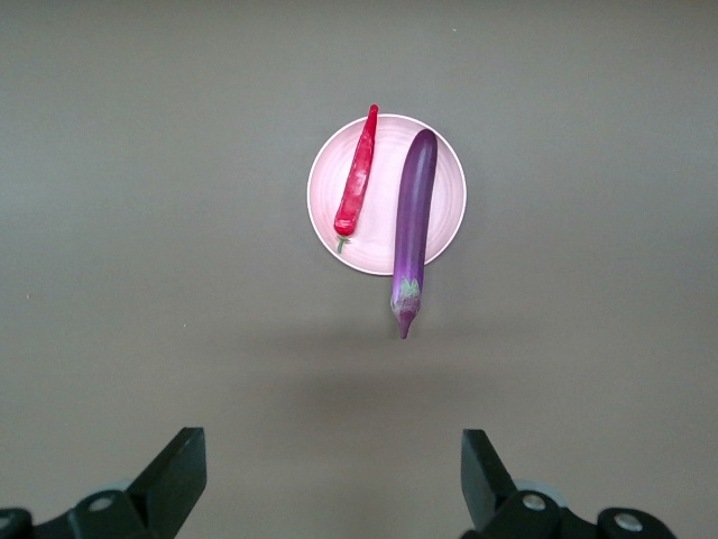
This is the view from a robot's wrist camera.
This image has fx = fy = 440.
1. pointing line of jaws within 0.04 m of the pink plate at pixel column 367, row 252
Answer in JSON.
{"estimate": false}
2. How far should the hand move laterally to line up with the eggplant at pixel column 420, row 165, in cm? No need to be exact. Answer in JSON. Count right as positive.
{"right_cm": 8}
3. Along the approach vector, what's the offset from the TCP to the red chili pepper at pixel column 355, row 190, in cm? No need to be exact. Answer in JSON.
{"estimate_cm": 39}
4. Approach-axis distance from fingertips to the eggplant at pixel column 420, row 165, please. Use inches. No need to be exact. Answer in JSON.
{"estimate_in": 14}
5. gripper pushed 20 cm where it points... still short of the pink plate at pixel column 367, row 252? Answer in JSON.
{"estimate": true}
